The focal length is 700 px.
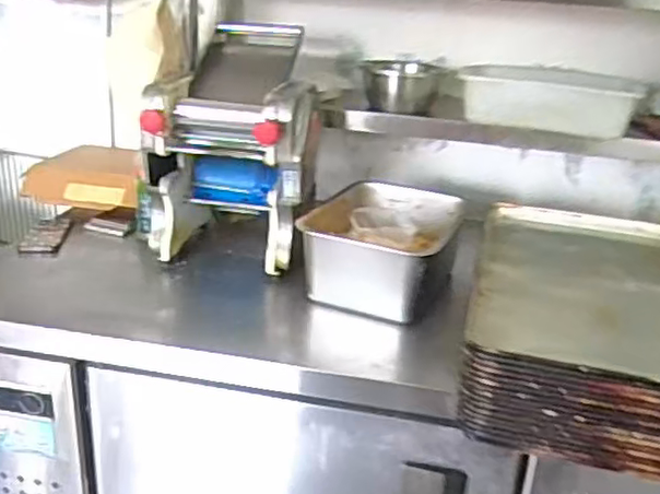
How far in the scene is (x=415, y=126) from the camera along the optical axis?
1511 millimetres

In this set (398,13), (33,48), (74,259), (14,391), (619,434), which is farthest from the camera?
(33,48)

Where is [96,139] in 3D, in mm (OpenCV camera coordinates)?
(-653, -301, 1947)

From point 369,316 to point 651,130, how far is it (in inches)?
27.34

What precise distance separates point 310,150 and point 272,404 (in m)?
0.498

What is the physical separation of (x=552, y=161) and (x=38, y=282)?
1.225 metres

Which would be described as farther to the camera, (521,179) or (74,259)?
(521,179)

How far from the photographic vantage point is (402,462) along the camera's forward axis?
1142 millimetres

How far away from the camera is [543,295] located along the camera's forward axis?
1.220 meters

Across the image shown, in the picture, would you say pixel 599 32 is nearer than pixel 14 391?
No

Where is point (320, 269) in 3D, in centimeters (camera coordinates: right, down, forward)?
(-1.7, 4.1, 127.6)

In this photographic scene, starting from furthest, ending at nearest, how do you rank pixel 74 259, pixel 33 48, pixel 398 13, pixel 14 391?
pixel 33 48, pixel 398 13, pixel 74 259, pixel 14 391

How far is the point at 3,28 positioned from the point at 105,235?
2.261 ft

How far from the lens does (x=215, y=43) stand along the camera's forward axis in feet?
5.075

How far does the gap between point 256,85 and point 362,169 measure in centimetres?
45.1

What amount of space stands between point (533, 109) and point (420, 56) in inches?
16.58

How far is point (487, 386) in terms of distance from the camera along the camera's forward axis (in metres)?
0.893

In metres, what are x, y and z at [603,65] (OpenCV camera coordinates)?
(0.622, -0.413, 1.579)

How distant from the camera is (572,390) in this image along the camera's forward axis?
869mm

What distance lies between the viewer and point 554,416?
2.920 ft

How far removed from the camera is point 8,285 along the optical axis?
142.3cm

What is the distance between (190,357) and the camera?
4.059ft

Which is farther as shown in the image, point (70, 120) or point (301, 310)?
point (70, 120)
